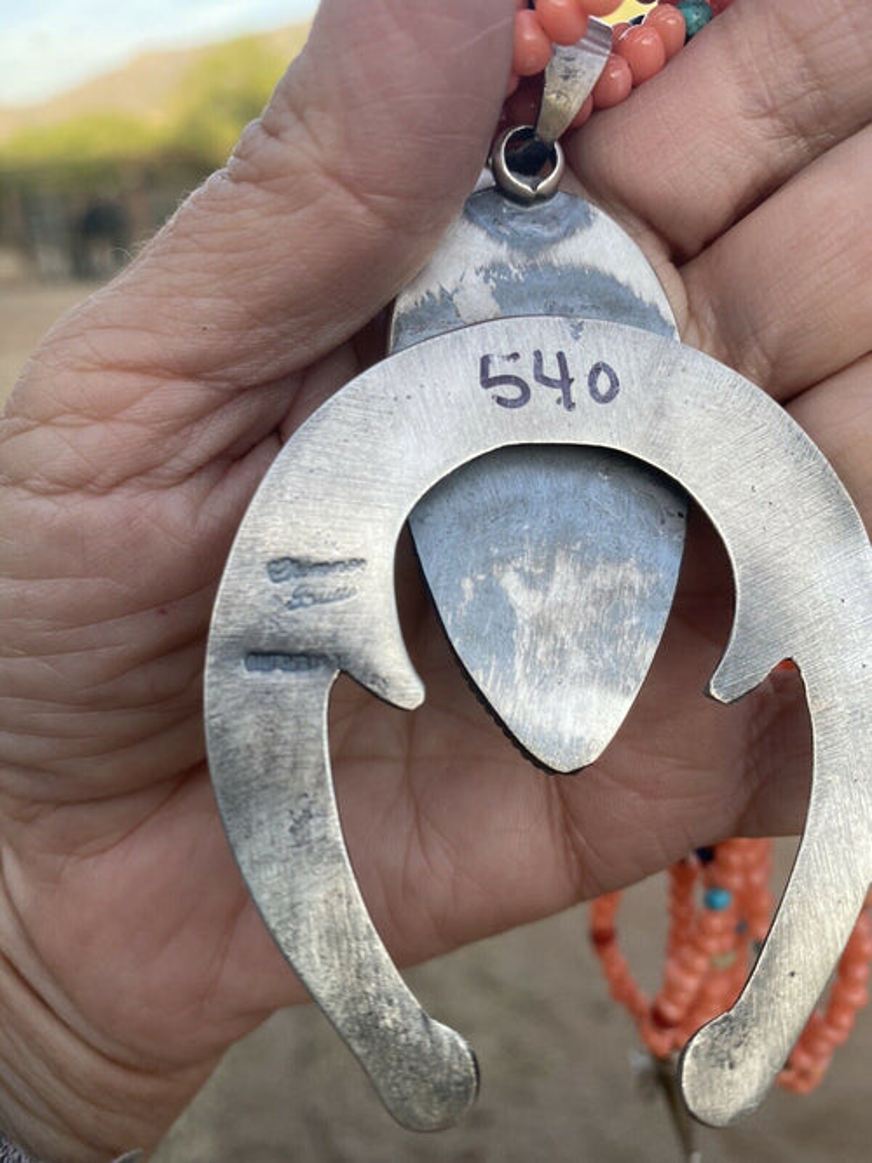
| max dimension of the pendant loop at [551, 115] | 2 centimetres |
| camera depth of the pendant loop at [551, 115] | 18 centimetres |
